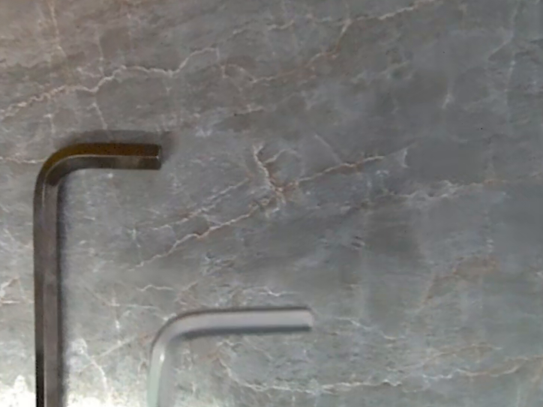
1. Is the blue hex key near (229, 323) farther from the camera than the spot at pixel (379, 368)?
nope
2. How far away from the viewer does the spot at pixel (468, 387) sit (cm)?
19.8 cm
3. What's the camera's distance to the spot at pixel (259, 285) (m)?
0.178 m
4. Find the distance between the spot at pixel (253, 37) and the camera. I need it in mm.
171 mm
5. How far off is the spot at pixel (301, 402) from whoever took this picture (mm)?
185 mm
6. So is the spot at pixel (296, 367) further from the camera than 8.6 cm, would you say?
yep
